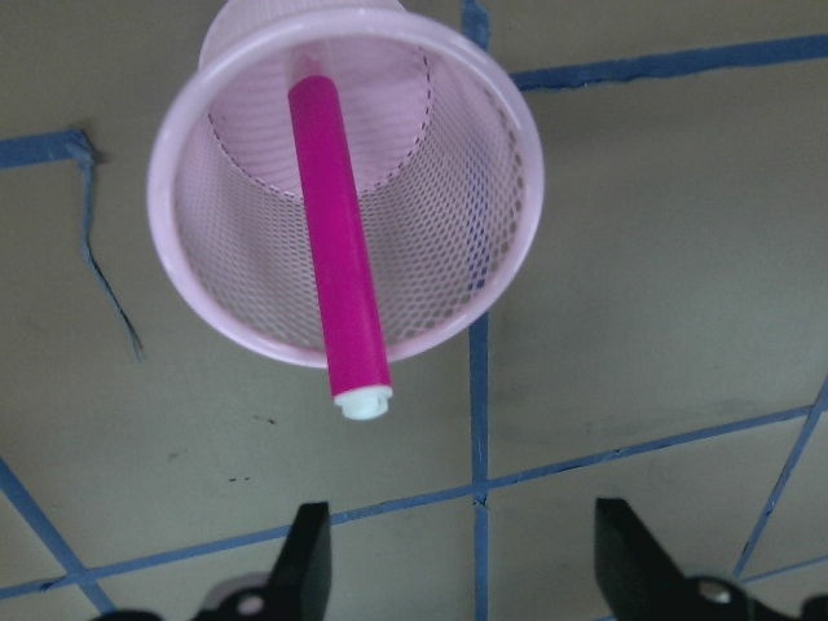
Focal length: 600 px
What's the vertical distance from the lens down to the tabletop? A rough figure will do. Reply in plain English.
The lens's height over the tabletop is 22 centimeters.
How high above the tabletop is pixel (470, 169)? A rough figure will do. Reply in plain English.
Measured up from the tabletop, pixel (470, 169) is at 6 centimeters.
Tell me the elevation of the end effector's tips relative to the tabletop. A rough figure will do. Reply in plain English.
The tool tip's height over the tabletop is 13 centimeters.
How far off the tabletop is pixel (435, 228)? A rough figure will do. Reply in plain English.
Relative to the tabletop, the height of pixel (435, 228) is 6 centimeters.
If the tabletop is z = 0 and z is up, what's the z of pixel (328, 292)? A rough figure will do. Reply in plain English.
Measured up from the tabletop, pixel (328, 292) is at 10 centimeters.
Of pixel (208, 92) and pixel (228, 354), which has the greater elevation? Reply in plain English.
Of pixel (208, 92) and pixel (228, 354), pixel (208, 92) is higher.
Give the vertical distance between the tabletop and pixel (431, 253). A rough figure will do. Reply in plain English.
Pixel (431, 253) is 7 centimeters above the tabletop.
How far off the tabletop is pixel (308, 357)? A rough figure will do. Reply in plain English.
Measured up from the tabletop, pixel (308, 357) is at 10 centimeters.
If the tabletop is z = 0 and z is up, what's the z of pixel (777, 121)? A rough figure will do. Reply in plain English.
Pixel (777, 121) is 0 centimeters above the tabletop.
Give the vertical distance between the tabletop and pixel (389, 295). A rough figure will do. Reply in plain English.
Pixel (389, 295) is 8 centimeters above the tabletop.
